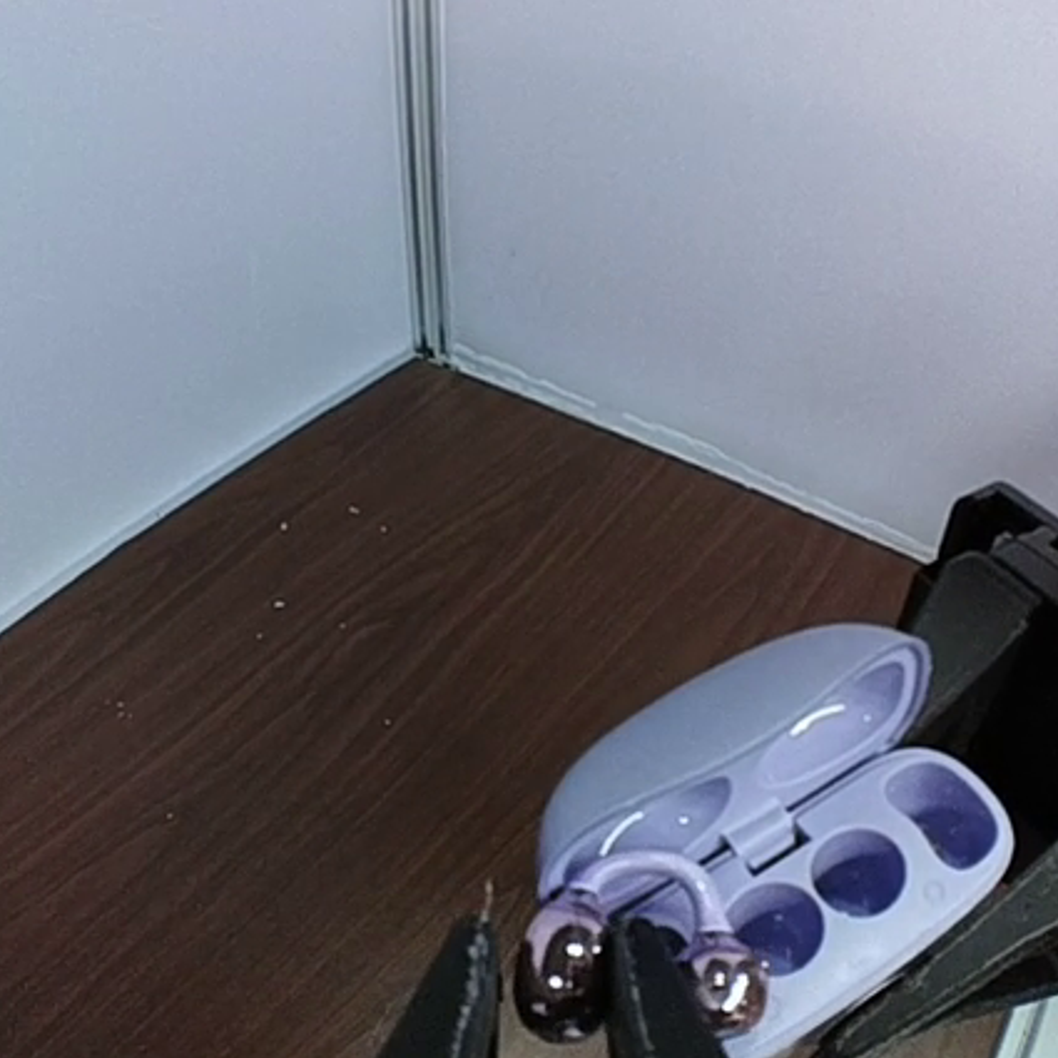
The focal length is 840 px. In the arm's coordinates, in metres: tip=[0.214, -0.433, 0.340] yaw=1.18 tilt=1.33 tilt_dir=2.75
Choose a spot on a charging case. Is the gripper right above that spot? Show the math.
Charging case: at (842, 845)
Spot straight below the gripper: (555, 955)
Offset right in the picture ≈ 0.039 m
Offset up in the picture ≈ 0.015 m
Picture right, in the arm's axes = (cos(yaw), sin(yaw)) = (cos(1.18), sin(1.18)) = (0.381, 0.925)
Picture up, in the arm's axes = (-sin(yaw), cos(yaw)) = (-0.925, 0.381)
Move = offset right × picture right + offset up × picture up = 0.039 × (0.381, 0.925) + 0.015 × (-0.925, 0.381) = (0.001, 0.042) m
Target = tip + move = (0.214, -0.433) + (0.001, 0.042) = (0.215, -0.391) m
Distance to move = √(0.001² + 0.042²) = 0.042 m
Lined up (within 0.02 m)? 0.042 ≥ 0.02, so no
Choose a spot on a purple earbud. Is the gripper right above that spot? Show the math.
Purple earbud: at (561, 974)
Spot straight below the gripper: (555, 955)
Offset right in the picture ≈ 0.000 m
Offset up in the picture ≈ -0.005 m
Picture right, in the arm's axes = (cos(yaw), sin(yaw)) = (cos(1.18), sin(1.18)) = (0.381, 0.925)
Picture up, in the arm's axes = (-sin(yaw), cos(yaw)) = (-0.925, 0.381)
Move = offset right × picture right + offset up × picture up = 0.000 × (0.381, 0.925) + (-0.005) × (-0.925, 0.381) = (0.005, -0.002) m
Target = tip + move = (0.214, -0.433) + (0.005, -0.002) = (0.219, -0.435) m
Distance to move = √(0.005² + (-0.002)²) = 0.005 m
Lined up (within 0.02 m)? 0.005 < 0.02, so yes
